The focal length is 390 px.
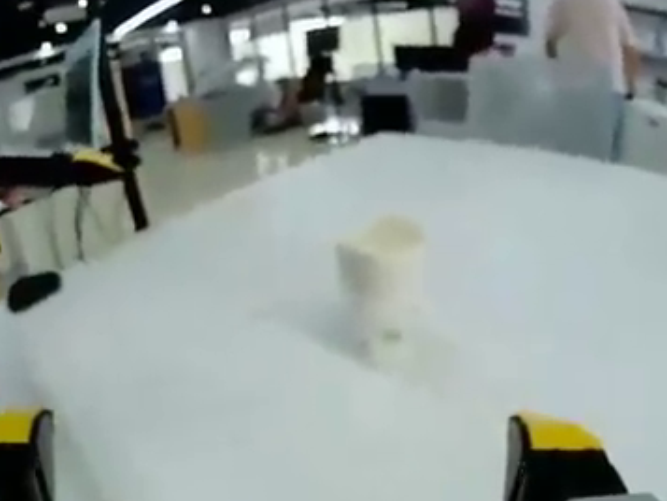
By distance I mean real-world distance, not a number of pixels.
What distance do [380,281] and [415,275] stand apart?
1.19 inches

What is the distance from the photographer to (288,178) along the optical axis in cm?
86.6

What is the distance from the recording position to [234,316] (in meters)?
0.412

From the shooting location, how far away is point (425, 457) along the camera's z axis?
24.4 centimetres

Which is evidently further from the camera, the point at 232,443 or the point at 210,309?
the point at 210,309

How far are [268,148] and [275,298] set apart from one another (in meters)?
4.562

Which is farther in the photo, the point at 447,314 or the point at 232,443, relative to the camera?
the point at 447,314

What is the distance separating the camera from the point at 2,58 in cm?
366.7

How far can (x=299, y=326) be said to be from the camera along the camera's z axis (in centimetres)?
39.2

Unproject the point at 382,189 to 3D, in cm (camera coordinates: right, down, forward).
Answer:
(9.3, -11.4, 74.3)

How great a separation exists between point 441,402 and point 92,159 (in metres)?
0.342

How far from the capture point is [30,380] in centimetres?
31.4

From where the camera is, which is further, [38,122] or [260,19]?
[260,19]

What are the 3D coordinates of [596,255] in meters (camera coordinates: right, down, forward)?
(0.362, 0.008, 0.455)

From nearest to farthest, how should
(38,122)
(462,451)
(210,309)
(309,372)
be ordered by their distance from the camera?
1. (462,451)
2. (309,372)
3. (210,309)
4. (38,122)

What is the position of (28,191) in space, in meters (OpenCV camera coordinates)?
(-0.246, -0.048, 0.251)

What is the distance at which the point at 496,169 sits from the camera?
826 millimetres

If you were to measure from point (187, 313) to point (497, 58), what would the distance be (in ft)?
3.448

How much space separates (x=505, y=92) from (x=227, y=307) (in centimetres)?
97.2

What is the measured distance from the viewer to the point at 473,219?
23.19 inches

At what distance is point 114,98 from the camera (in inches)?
26.64

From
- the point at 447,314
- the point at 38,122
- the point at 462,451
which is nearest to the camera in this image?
the point at 462,451

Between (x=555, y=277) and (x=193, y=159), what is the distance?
481.1 centimetres
